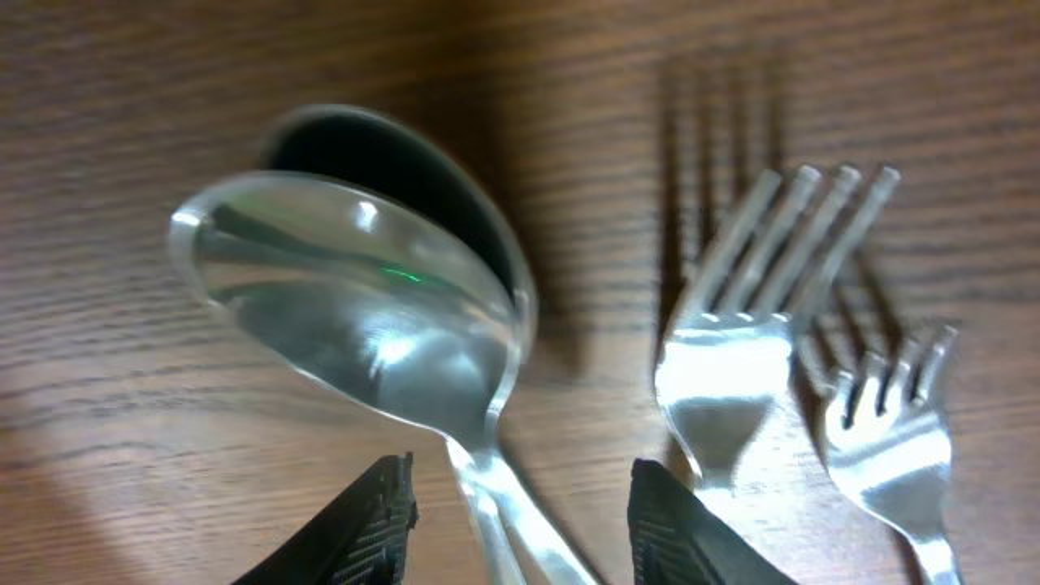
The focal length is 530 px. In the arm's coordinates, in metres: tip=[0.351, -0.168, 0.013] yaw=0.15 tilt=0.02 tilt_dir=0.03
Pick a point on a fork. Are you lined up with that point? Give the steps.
Fork: at (883, 437)
Where the gripper would land: (513, 406)
Gap right in the image ≈ 0.081 m
Gap up in the image ≈ -0.005 m
Image right, in the arm's axes = (cos(yaw), sin(yaw)) = (cos(0.15), sin(0.15)) = (0.989, 0.149)
Image up, in the arm's axes = (-sin(yaw), cos(yaw)) = (-0.149, 0.989)
Move = gap right * image right + gap up * image up = 0.081 * (0.989, 0.149) + (-0.005) * (-0.149, 0.989) = (0.081, 0.007) m
New position = tip + move = (0.351, -0.168) + (0.081, 0.007) = (0.432, -0.161) m
Distance to move = sqrt(0.081^2 + 0.007^2) = 0.081 m
Lined up (within 0.02 m)? 0.081 >= 0.02, so no
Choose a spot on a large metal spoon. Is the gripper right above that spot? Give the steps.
Large metal spoon: at (333, 275)
Where the gripper would land: (513, 406)
Gap right in the image ≈ -0.029 m
Gap up in the image ≈ 0.038 m
Image right, in the arm's axes = (cos(yaw), sin(yaw)) = (cos(0.15), sin(0.15)) = (0.989, 0.149)
Image up, in the arm's axes = (-sin(yaw), cos(yaw)) = (-0.149, 0.989)
Move = gap right * image right + gap up * image up = -0.029 * (0.989, 0.149) + 0.038 * (-0.149, 0.989) = (-0.034, 0.033) m
New position = tip + move = (0.351, -0.168) + (-0.034, 0.033) = (0.317, -0.135) m
Distance to move = sqrt((-0.034)^2 + 0.033^2) = 0.047 m
Lined up (within 0.02 m)? 0.047 >= 0.02, so no
